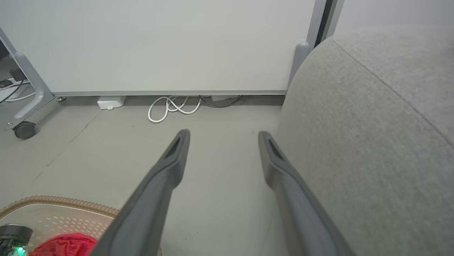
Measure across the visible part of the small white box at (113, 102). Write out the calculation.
True size ≈ 10.0 cm
Opposite edges: (97, 103), (123, 102)
Size in the image = √((123 - 97)² + (103 - 102)²) = 26 px
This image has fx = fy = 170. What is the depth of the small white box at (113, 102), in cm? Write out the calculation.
Distance = focal length · true size / size in the image = 170 · 10.0 / 26 = 65.4 cm
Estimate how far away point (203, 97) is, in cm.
73.0
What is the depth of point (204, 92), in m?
0.641
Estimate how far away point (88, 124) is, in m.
0.637
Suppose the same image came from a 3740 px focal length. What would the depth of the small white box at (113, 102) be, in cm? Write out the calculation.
Distance = focal length · true size / size in the image = 3740 · 10.0 / 26 = 1438.5 cm
